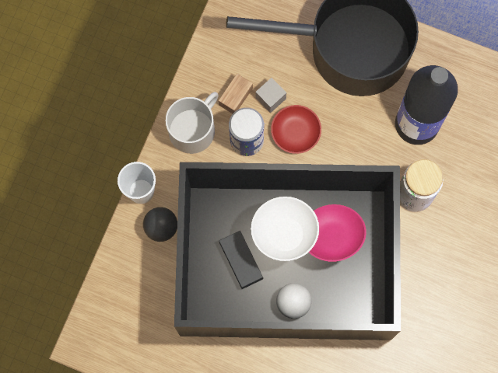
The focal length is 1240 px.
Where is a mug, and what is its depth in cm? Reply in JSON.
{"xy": [191, 123], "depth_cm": 245.1}
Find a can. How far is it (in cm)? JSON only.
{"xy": [246, 131], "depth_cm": 232.4}
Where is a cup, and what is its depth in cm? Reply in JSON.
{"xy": [137, 182], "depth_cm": 242.6}
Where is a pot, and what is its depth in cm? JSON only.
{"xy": [354, 42], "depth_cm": 248.5}
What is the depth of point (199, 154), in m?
2.441
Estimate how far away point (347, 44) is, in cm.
248.4
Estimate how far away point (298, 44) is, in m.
2.489
